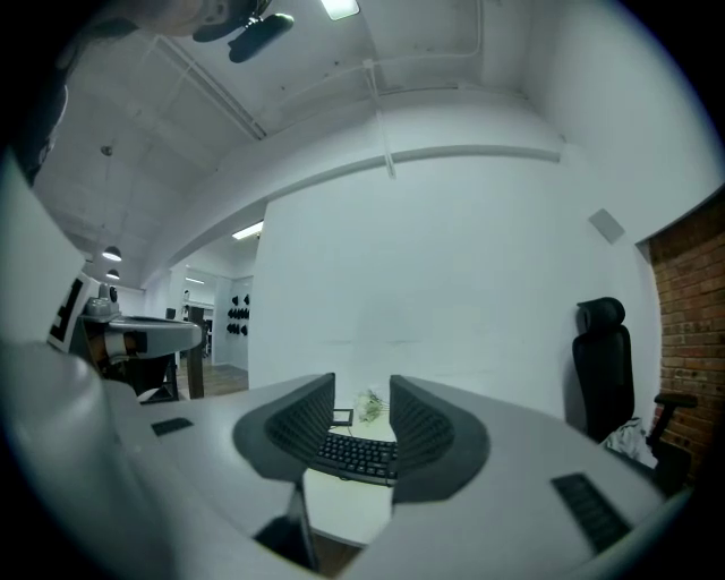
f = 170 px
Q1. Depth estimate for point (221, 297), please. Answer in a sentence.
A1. The camera is separated from point (221, 297) by 3.466 m.

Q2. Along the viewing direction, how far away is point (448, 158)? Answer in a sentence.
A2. Relative to the camera, point (448, 158) sits at a depth of 0.879 m.

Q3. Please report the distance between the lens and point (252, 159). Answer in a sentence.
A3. The distance between the lens and point (252, 159) is 1.539 m.

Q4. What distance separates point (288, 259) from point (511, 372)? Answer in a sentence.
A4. The real-world distance between point (288, 259) and point (511, 372) is approximately 1.358 m.

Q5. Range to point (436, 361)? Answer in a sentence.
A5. From the viewpoint of this photo, point (436, 361) is 0.686 m away.

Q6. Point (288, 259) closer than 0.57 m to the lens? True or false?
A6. False.

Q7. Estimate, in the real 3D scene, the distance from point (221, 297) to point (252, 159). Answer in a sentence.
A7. The distance from point (221, 297) to point (252, 159) is 3.367 m.

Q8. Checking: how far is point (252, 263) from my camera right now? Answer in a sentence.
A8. The distance between the camera and point (252, 263) comes out to 3.506 m.

